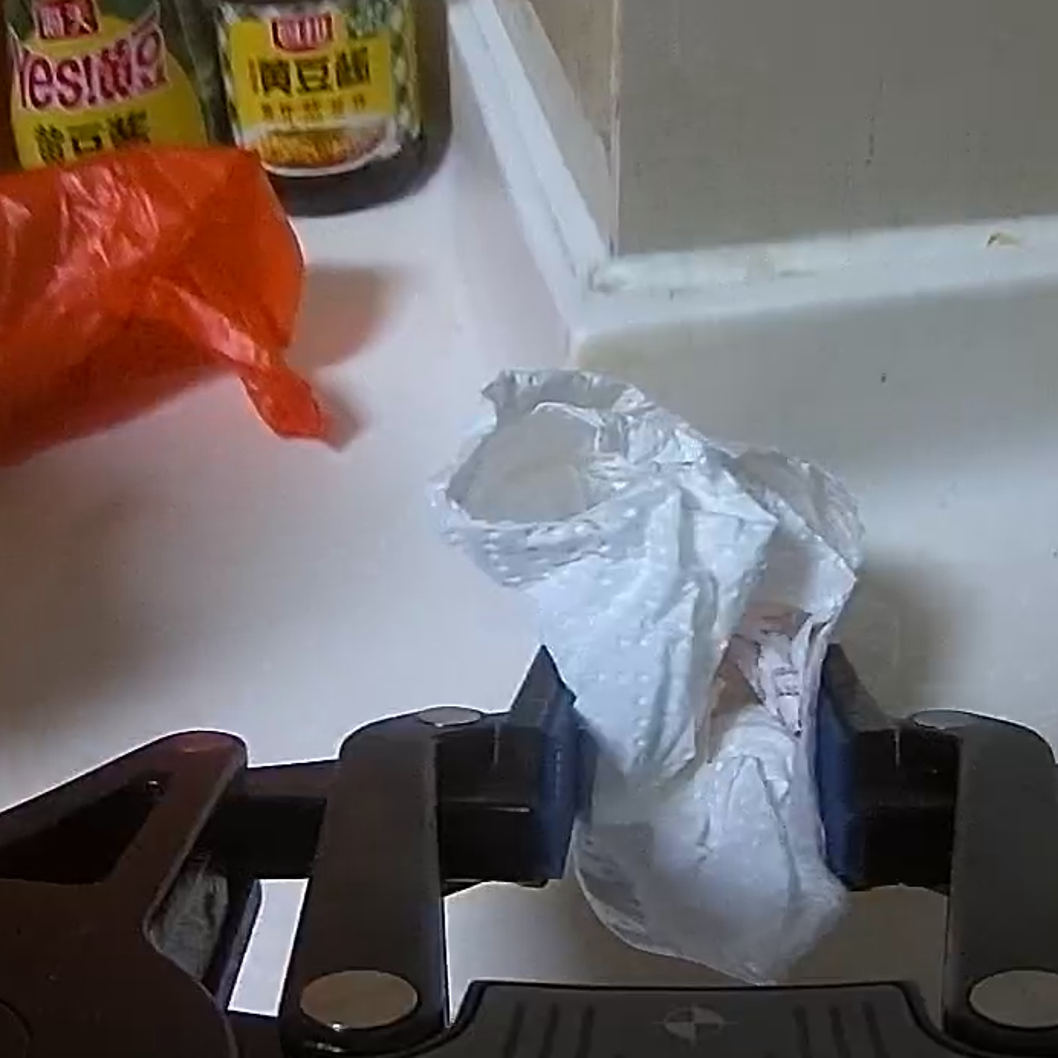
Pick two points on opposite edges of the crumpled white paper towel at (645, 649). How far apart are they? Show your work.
Actual span ≈ 6.1 cm
Endpoints: (631, 944), (658, 408)
Span in pixels = √((658 − 631)² + (944 − 408)²) = 537 px
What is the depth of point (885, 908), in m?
0.147
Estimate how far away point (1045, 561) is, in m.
0.226
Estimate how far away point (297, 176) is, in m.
0.327
